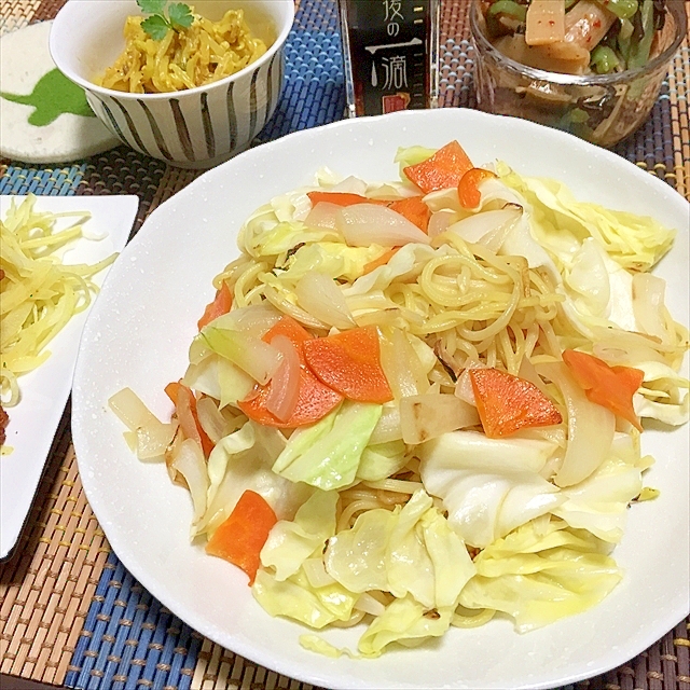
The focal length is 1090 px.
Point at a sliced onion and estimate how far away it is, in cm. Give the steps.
Pixel: (580, 428)
Opposite edges: (562, 362), (590, 473)
Span in pixels = √((590 − 562)² + (473 − 362)²) = 114 px
Actual span ≈ 4.3 cm
Distance = focal length × actual span ÷ span in pixels = 1090 × 4.3 ÷ 114 = 41.1 cm
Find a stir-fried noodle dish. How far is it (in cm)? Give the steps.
Pixel: (425, 400)
Opposite edges: (192, 525), (671, 245)
Span in pixels = √((671 − 192)² + (525 − 245)²) = 555 px
Actual span ≈ 21.1 cm
Distance = focal length × actual span ÷ span in pixels = 1090 × 21.1 ÷ 555 = 41.4 cm
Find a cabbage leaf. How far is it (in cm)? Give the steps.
Pixel: (402, 554)
Opposite edges: (327, 547), (471, 562)
Span in pixels = √((471 − 327)² + (562 − 547)²) = 145 px
Actual span ≈ 5.3 cm
Distance = focal length × actual span ÷ span in pixels = 1090 × 5.3 ÷ 145 = 39.8 cm
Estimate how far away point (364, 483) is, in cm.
41.5
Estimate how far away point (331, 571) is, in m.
0.397
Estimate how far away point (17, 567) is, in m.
0.449
